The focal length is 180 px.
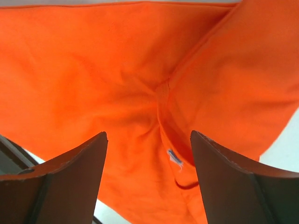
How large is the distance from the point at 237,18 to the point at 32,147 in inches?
12.23

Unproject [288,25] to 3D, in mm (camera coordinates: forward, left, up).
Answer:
(162, -124, 80)

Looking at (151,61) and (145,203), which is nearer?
(151,61)

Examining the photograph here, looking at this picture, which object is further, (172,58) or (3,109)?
(3,109)

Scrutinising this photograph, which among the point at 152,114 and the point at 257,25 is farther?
the point at 152,114

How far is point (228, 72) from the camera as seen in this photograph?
19.3cm

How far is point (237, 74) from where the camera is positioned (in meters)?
0.192

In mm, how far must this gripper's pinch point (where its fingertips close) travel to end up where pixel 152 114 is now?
77

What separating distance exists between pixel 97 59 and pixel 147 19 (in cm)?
7.0

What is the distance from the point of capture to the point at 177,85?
0.674ft

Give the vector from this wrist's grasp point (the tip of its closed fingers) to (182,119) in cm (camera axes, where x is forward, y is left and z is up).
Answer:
(7.4, -4.1, 1.2)

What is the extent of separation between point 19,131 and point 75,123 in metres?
0.089

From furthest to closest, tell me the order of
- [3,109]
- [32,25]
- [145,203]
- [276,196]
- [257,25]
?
1. [145,203]
2. [3,109]
3. [32,25]
4. [257,25]
5. [276,196]

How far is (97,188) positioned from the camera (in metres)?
0.123

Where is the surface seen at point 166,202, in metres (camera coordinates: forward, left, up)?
(0.298, -0.028, -0.144)

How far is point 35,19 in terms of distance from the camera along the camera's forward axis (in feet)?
0.635

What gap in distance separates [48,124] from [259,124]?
27.5 centimetres

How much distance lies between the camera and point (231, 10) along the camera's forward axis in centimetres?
16.8

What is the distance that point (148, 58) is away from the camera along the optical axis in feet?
0.647

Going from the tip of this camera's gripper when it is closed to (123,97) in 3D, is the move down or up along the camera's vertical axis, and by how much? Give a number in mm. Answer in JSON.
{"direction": "up", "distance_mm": 38}

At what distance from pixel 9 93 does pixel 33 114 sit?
4.0 centimetres

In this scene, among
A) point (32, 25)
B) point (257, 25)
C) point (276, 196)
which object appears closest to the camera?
point (276, 196)

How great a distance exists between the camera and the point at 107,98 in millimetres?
224

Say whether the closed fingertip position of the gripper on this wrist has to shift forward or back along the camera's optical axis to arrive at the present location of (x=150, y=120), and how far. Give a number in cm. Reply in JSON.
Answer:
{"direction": "forward", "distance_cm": 7.9}

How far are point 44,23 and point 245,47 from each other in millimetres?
212

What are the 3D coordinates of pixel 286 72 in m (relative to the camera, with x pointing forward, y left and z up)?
(0.183, -0.139, 0.043)

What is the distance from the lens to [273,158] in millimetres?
240
